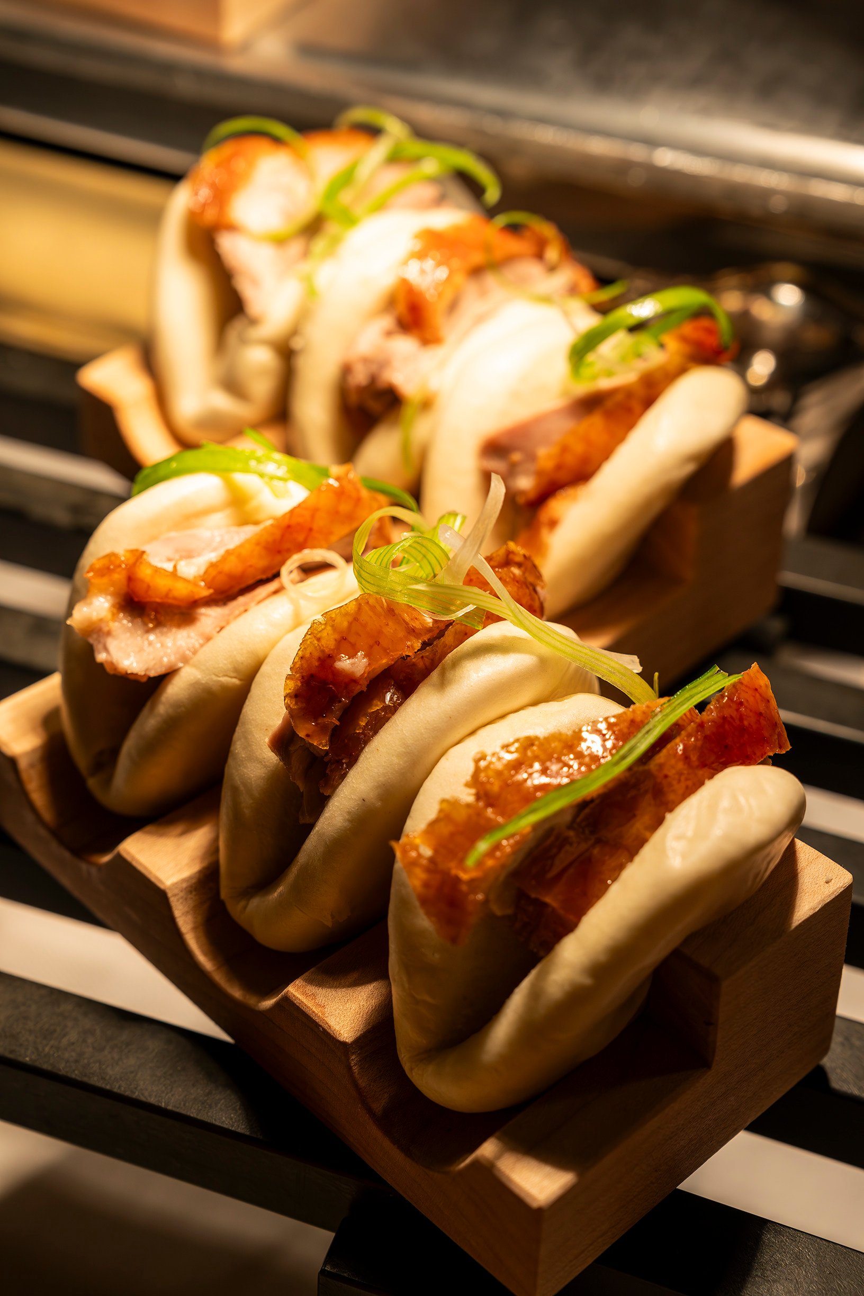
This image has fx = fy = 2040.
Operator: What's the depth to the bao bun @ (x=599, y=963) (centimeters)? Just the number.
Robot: 34.2
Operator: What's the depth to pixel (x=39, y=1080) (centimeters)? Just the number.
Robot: 43.5
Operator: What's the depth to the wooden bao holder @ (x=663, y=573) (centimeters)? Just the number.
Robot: 50.4
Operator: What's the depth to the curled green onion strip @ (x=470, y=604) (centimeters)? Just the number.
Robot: 38.2
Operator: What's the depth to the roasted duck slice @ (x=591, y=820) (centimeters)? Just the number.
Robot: 36.5
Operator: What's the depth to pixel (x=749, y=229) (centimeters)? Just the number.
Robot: 64.1
